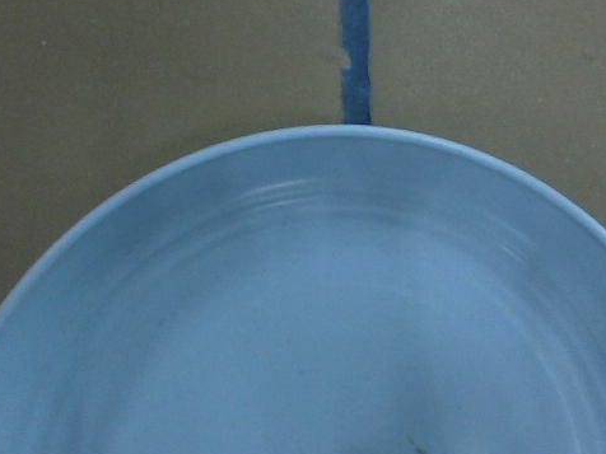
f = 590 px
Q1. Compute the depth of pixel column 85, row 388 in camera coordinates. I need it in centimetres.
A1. Depth: 16.4 centimetres.

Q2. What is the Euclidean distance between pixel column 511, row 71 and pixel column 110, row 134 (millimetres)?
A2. Straight line: 130 millimetres.

